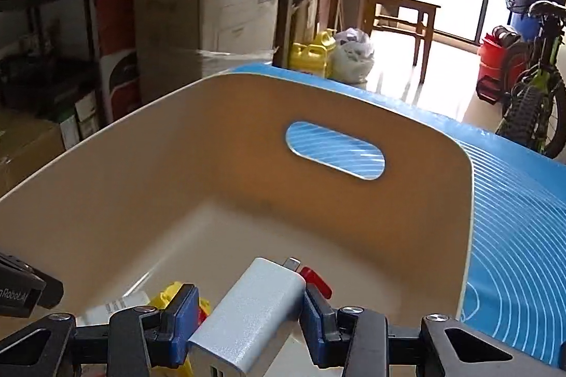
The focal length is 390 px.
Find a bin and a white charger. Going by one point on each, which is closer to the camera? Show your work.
Bin: at (195, 185), depth ≈ 31.4 cm
White charger: at (235, 345), depth ≈ 10.5 cm
Depths: 10.5 < 31.4
Closer to the camera: white charger
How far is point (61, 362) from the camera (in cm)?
6.9
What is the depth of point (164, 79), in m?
1.037
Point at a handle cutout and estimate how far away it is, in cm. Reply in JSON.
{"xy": [325, 146], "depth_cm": 43.2}
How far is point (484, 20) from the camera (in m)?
2.334
